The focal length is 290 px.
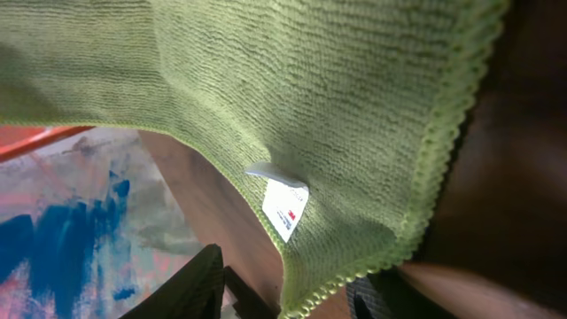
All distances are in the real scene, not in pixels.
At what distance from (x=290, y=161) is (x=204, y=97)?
0.204 feet

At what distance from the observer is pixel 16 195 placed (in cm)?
147.8

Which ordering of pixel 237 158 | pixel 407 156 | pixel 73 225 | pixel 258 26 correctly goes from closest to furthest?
1. pixel 407 156
2. pixel 258 26
3. pixel 237 158
4. pixel 73 225

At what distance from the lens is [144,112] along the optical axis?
6.82 inches

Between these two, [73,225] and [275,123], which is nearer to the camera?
[275,123]

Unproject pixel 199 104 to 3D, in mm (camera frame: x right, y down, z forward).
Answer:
(-42, -28, 148)

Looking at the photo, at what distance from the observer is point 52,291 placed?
1269mm

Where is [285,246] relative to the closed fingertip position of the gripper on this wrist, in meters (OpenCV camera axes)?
(0.002, 0.004, 0.031)

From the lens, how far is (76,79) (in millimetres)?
160

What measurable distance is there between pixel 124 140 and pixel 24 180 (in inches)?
20.87

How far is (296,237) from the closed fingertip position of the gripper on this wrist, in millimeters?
23

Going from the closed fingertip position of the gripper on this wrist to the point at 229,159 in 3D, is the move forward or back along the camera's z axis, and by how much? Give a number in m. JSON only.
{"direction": "forward", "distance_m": 0.057}

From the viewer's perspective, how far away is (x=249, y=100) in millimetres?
109

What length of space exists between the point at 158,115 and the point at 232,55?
89 mm

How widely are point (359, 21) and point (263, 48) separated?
37 millimetres

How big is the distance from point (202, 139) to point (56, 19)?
90mm

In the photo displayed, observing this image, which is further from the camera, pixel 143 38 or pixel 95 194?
pixel 95 194

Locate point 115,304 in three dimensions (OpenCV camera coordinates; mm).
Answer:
(-774, 685, 1334)

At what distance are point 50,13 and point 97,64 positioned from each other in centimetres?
2.8

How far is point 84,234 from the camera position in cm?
144.4

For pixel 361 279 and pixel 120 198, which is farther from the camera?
pixel 120 198

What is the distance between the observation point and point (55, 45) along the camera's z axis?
14.8cm

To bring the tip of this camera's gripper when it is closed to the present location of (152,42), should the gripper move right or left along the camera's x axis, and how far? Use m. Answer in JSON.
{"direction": "left", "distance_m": 0.066}

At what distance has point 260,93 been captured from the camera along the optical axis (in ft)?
0.33

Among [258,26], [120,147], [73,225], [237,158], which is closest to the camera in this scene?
[258,26]

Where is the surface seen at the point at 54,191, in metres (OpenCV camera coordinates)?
(-1.216, 0.180, 1.528)

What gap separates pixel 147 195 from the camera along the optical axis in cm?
162.4
